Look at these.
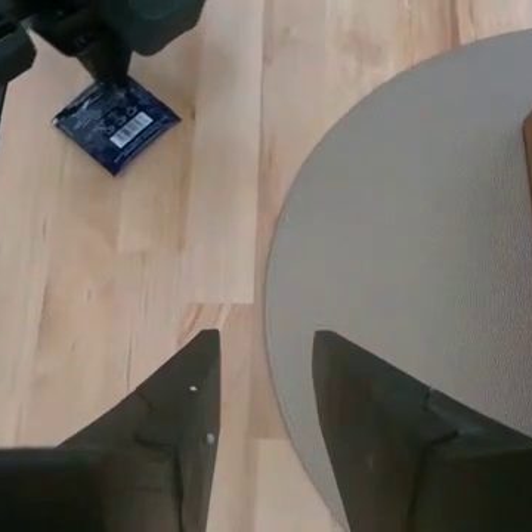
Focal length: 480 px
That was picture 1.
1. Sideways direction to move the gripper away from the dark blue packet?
Right
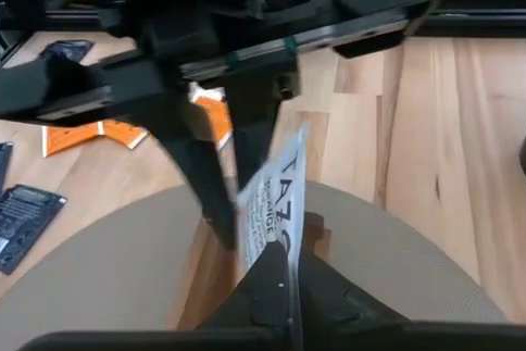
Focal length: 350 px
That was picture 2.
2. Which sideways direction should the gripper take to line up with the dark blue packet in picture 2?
Left
